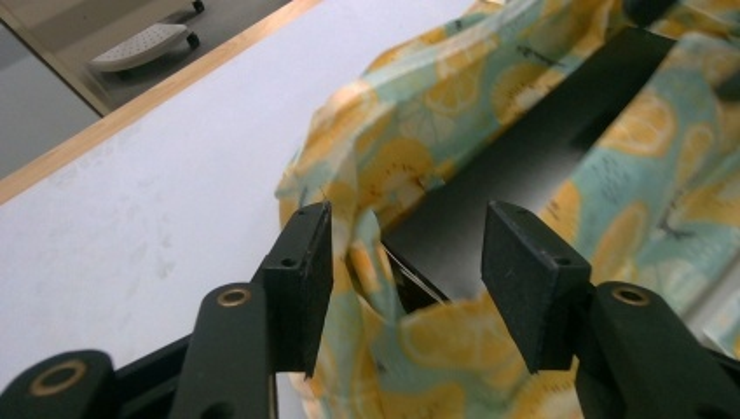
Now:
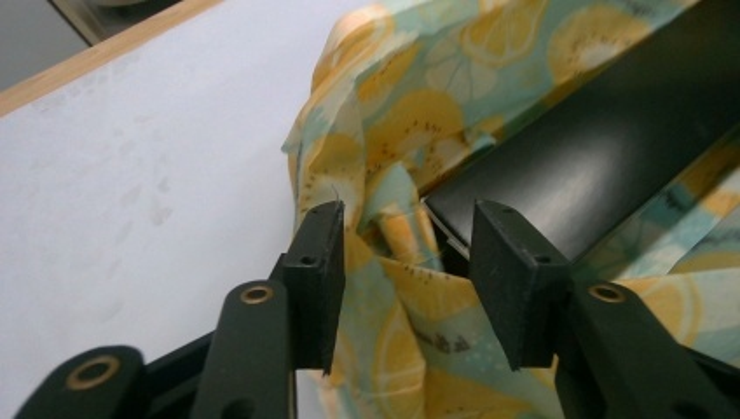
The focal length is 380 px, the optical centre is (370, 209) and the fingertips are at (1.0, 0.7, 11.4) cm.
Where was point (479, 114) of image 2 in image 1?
[444, 153]
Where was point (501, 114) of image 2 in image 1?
[458, 153]
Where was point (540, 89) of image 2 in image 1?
[489, 129]
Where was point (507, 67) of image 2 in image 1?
[460, 115]
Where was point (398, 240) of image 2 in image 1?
[363, 270]
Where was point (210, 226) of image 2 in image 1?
[209, 274]
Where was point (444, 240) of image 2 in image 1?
[400, 272]
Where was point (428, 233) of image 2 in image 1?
[386, 267]
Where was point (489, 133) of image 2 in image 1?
[440, 175]
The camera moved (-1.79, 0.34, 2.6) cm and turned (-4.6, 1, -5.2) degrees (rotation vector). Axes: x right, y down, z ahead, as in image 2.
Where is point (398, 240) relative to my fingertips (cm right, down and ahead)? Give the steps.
In image 1: (363, 270)
Lens distortion: small
With the camera's turn undone = (363, 270) rotated by (4.6, -1, 5.2) degrees = (352, 238)
Disparity in x = 352 − 398 = -46 px
Pixels from centre = 352 − 370 = -18 px
Depth = (focal length × move right − pixels from centre × move ahead) ÷ disparity = (380 × (-1.79) − (-18) × 2.6) ÷ (-46) = (-680.2 − (-46.8)) ÷ (-46) = -633.4 ÷ (-46) = 13.8 cm
Right of the camera = (x − centre x) × depth ÷ focal length = (398 − 370) × 13.8 ÷ 380 = 1.0 cm
Down from the camera = (y − centre y) × depth ÷ focal length = (240 − 209) × 13.8 ÷ 380 = 1.1 cm
Offset = (right, down, depth) − fingertips = (1.0, 1.1, 13.8) − (1.0, 0.7, 11.4) = (0.0, 0.4, 2.4) cm
Would the fingertips close on that exact spot? no
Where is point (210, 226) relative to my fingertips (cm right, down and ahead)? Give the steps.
In image 1: (209, 274)
Lens distortion: small
With the camera's turn undone = (209, 274) rotated by (4.6, -1, 5.2) degrees = (199, 228)
Disparity in x = 199 − 210 = -11 px
Pixels from centre = 199 − 370 = -171 px
Depth = (focal length × move right − pixels from centre × move ahead) ÷ disparity = (380 × (-1.79) − (-171) × 2.6) ÷ (-11) = (-680.2 − (-444.6)) ÷ (-11) = -235.6 ÷ (-11) = 21.4 cm
Right of the camera = (x − centre x) × depth ÷ focal length = (210 − 370) × 21.4 ÷ 380 = -9.0 cm
Down from the camera = (y − centre y) × depth ÷ focal length = (226 − 209) × 21.4 ÷ 380 = 1.0 cm
Offset = (right, down, depth) − fingertips = (-9.0, 1.0, 21.4) − (1.0, 0.7, 11.4) = (-10.0, 0.3, 10.0) cm
Would the fingertips close on that exact spot? no
